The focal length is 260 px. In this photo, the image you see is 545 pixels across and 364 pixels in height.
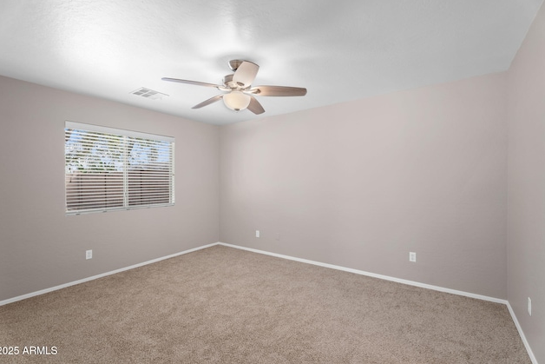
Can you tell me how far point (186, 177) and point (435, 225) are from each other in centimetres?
386

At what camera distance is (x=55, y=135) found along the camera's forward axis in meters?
3.10

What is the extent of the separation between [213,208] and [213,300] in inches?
99.3

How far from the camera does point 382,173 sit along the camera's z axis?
341cm

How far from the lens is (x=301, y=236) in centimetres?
415

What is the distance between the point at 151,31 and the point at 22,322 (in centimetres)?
278

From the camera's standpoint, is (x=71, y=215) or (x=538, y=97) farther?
(x=71, y=215)

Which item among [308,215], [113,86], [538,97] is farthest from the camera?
[308,215]

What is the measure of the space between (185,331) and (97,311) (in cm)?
103

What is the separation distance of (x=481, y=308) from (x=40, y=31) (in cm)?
453

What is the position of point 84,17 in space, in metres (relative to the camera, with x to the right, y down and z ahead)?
(-1.29, -1.12, 1.76)

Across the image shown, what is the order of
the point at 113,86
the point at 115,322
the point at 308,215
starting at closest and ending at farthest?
the point at 115,322, the point at 113,86, the point at 308,215

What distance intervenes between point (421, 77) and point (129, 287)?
13.7 feet

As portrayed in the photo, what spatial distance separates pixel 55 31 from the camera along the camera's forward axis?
192 cm

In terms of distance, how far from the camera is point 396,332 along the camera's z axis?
7.18ft

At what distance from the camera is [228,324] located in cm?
231

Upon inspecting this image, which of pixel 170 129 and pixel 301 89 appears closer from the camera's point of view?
pixel 301 89

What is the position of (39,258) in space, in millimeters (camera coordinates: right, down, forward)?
(-2681, 879, 2960)

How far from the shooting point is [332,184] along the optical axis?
383cm

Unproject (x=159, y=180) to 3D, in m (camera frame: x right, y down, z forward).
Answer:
(-1.88, -0.03, 4.28)

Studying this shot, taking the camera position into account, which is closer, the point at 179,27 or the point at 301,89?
the point at 179,27

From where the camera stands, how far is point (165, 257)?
14.0 feet

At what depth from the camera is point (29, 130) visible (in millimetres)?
2900
